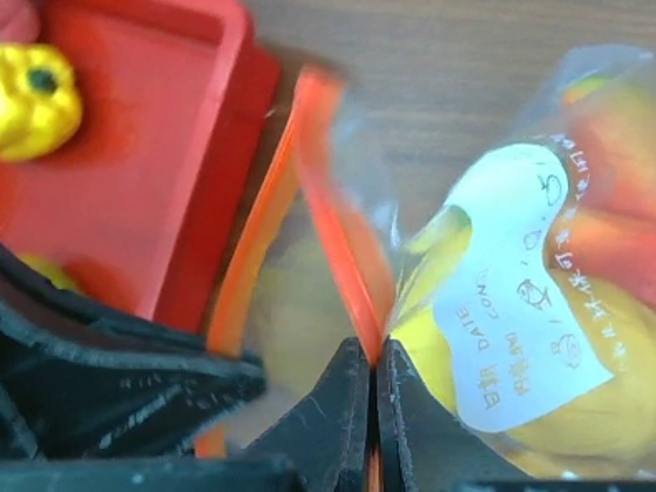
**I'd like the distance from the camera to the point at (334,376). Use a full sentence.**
Relative to the camera, the point at (334,376) sits at a depth of 5 in.

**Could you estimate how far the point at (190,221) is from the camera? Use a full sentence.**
The point at (190,221) appears at a camera distance of 16 in.

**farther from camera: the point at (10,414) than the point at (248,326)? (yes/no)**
No

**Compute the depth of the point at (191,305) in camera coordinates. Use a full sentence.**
Judging by eye, the point at (191,305) is 18 in from the camera.

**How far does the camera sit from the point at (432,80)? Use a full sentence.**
From the lens, the point at (432,80) is about 16 in away.

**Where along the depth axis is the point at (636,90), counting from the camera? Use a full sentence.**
The point at (636,90) appears at a camera distance of 14 in.

